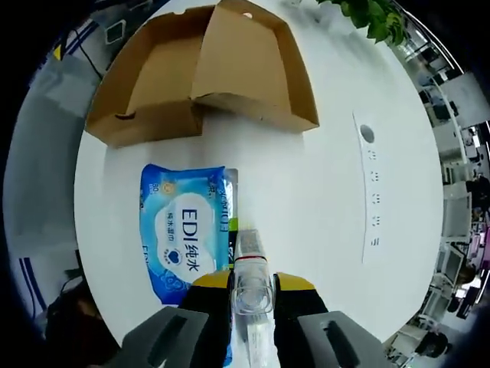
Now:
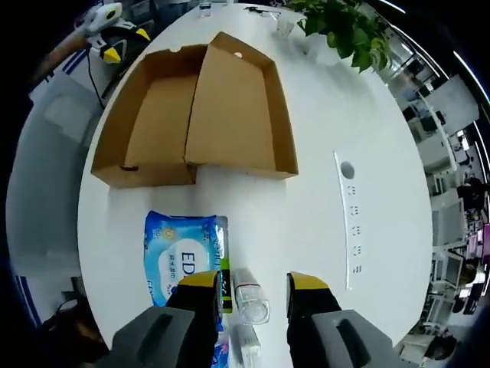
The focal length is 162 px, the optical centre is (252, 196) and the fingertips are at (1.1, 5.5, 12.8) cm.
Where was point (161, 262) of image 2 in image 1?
[158, 222]
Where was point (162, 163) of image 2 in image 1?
[164, 104]
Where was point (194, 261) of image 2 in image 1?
[197, 219]
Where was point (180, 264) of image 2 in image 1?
[180, 224]
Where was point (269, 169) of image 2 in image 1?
[288, 113]
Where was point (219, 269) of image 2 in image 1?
[226, 229]
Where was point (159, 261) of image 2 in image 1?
[156, 221]
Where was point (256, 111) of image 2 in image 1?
[269, 63]
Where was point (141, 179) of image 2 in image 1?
[140, 131]
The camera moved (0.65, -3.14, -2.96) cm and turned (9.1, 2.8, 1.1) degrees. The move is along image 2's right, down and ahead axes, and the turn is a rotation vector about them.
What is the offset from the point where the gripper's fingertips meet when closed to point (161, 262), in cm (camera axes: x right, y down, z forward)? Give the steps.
In image 1: (158, 222)
Lens distortion: too large to triangulate
Estimated depth: about 18.4 cm
Right of the camera: about -12.4 cm
Down from the camera: about 9.0 cm
From the fingertips = (right, down, depth) - fingertips = (-12.4, 9.0, 18.4) - (1.1, 5.5, 12.8) = (-13.5, 3.5, 5.6) cm
Between the fingers? no
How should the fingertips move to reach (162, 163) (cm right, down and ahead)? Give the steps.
In image 1: (164, 104)
Lens distortion: too large to triangulate
Estimated depth: about 15.9 cm
Right of the camera: about -10.1 cm
Down from the camera: about -3.7 cm
From the fingertips = (right, down, depth) - fingertips = (-10.1, -3.7, 15.9) - (1.1, 5.5, 12.8) = (-11.2, -9.2, 3.1) cm
Between the fingers? no
